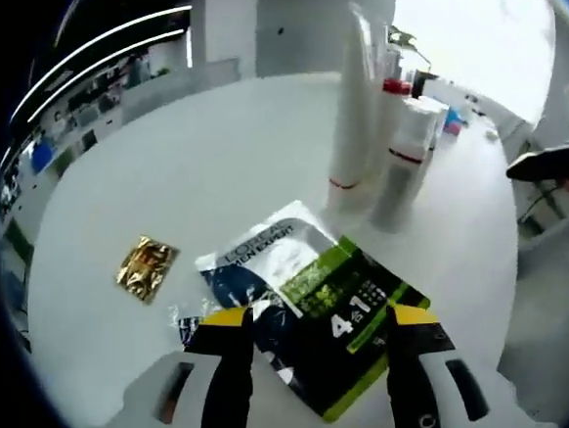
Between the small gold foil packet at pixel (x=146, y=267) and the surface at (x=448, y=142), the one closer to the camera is the small gold foil packet at pixel (x=146, y=267).
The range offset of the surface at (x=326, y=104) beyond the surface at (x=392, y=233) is 12.3 in.
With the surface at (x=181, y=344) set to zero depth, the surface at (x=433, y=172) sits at 5.3 in.
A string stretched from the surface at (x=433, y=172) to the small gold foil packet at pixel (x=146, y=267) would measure 15.5 in.
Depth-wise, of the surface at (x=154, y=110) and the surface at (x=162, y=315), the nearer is the surface at (x=162, y=315).
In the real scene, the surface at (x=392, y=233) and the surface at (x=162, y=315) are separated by 8.7 in, point to point.
